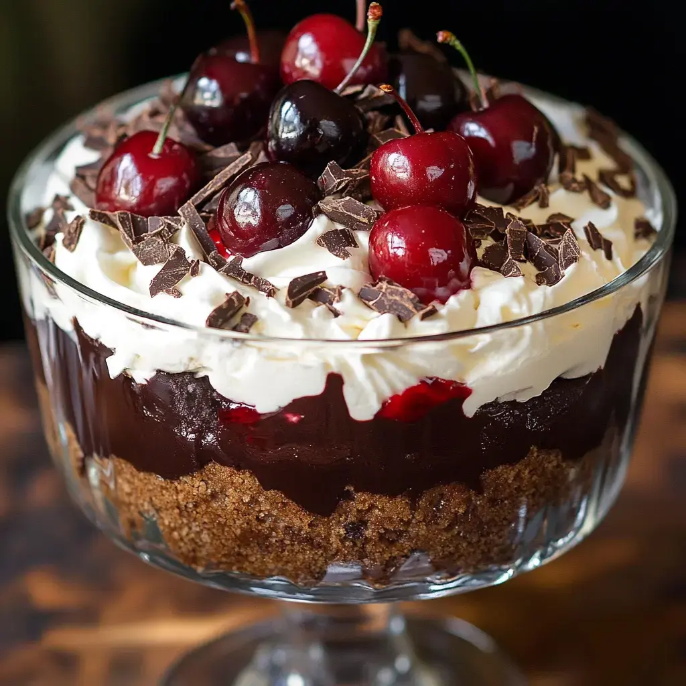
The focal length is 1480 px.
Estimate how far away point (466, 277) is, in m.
0.326
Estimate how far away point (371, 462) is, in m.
0.318
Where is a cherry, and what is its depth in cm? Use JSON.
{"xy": [506, 141], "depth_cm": 36.5}
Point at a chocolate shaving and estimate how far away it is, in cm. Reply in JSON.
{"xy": [392, 300], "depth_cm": 31.7}
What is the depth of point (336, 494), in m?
0.323
